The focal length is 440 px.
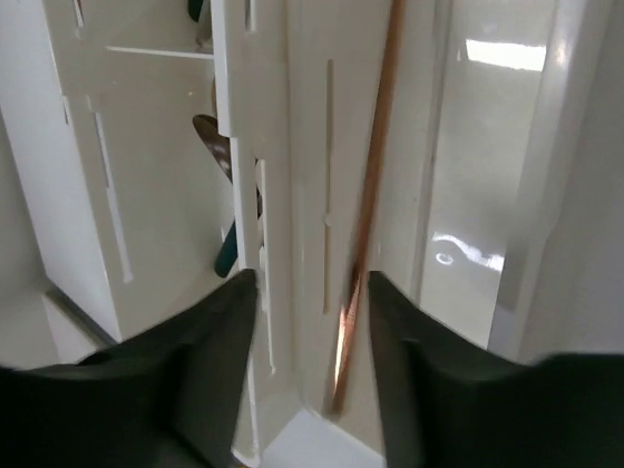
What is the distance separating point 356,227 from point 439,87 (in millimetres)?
75

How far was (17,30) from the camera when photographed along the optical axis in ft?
1.57

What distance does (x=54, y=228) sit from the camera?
622 millimetres

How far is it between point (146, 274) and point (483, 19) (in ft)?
0.83

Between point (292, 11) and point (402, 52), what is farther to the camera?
point (402, 52)

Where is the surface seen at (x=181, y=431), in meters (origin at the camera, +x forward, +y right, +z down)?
(0.077, -0.023, 0.034)

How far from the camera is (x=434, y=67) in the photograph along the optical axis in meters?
0.18

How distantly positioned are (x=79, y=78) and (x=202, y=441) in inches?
8.50

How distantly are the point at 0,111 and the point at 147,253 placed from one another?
19.37 inches

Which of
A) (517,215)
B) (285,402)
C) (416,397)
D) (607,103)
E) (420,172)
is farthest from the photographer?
(285,402)

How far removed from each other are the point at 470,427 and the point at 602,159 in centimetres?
14.8

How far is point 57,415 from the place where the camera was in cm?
4.9

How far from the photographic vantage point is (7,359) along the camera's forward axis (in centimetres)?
76.1

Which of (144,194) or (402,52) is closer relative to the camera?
(402,52)

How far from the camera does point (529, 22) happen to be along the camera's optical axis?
0.510 ft

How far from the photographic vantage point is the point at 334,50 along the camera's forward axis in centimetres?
16.8

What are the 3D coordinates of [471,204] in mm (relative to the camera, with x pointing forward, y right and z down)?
(194, 72, -13)

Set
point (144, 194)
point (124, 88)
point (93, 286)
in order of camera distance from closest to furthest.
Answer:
point (124, 88)
point (144, 194)
point (93, 286)

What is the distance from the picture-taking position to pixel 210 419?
0.311 feet

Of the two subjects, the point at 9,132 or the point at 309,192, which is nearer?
the point at 309,192

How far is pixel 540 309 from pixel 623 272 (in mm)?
38

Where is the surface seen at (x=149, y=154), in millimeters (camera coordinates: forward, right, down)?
(276, -102, -50)

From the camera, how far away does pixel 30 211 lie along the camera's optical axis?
671 millimetres
